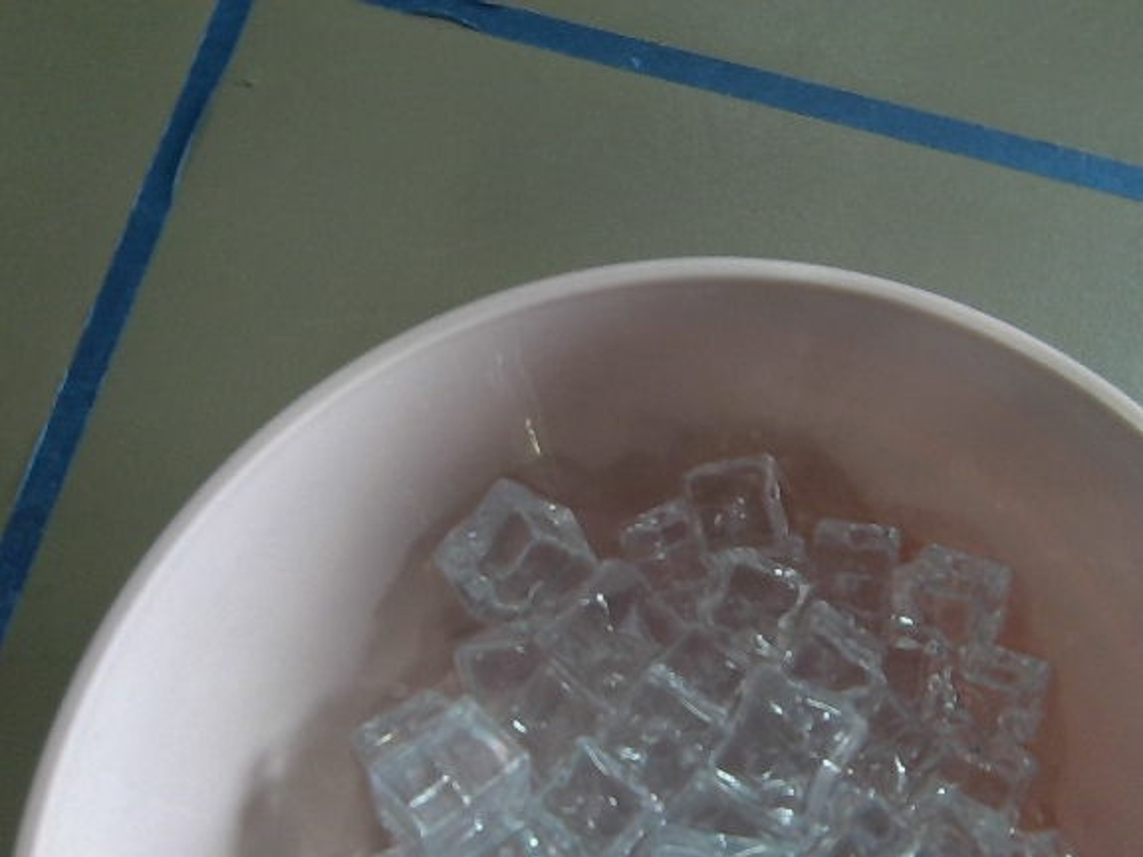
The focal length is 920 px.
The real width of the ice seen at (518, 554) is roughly 2.9 centimeters.
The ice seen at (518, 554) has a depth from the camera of 19.5 centimeters.
